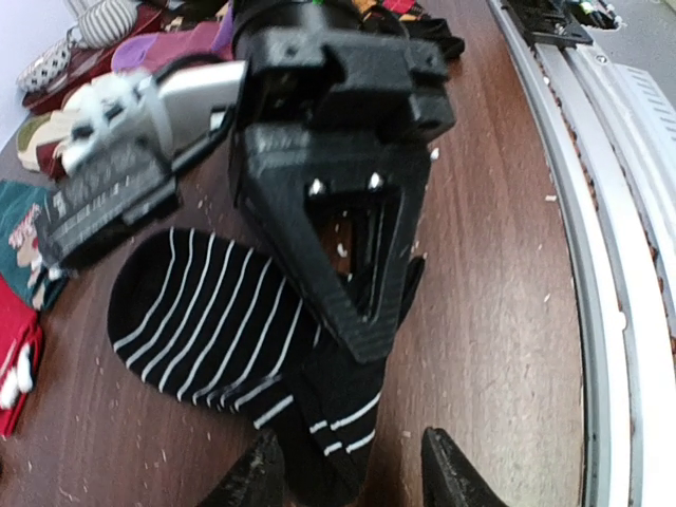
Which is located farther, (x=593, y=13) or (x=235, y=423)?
(x=593, y=13)

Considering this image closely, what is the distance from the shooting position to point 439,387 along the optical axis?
132mm

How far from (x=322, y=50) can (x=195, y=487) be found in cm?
17.1

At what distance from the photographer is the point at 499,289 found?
5.78 inches

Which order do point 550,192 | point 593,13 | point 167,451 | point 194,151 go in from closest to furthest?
point 194,151
point 167,451
point 550,192
point 593,13

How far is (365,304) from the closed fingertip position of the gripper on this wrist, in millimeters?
50

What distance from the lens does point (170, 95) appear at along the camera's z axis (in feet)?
0.307

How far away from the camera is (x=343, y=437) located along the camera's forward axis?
0.377 feet

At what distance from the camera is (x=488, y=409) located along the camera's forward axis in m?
0.124

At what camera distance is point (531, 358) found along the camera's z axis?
13.0cm

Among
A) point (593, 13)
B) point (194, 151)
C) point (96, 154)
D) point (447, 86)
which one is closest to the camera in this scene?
point (96, 154)

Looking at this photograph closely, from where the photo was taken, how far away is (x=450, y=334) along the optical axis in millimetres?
141

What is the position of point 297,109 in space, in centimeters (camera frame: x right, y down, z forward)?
(-1.6, -4.8, 10.4)

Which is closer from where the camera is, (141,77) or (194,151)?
(141,77)

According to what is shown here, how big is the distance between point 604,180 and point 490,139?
0.073 m

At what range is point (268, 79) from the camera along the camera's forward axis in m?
0.085

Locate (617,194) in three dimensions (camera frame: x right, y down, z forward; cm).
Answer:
(15.2, -3.9, 15.8)

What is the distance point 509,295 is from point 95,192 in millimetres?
161

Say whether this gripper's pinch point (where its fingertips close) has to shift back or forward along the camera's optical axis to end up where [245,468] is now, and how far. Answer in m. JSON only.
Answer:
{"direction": "back", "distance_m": 0.023}

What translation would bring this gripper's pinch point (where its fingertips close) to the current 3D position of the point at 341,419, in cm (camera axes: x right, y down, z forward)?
(-0.3, 0.3, 2.3)

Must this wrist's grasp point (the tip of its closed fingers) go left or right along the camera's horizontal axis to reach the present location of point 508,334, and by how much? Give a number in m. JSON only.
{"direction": "right", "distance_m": 0.067}

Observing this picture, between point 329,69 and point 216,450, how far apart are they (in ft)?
0.492

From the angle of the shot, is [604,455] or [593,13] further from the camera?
[593,13]

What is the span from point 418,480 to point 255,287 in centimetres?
10.8

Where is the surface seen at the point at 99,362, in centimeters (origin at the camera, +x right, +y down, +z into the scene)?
(-13.8, 5.5, 15.9)

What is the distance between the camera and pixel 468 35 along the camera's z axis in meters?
0.254

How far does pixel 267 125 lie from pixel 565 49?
0.958 feet
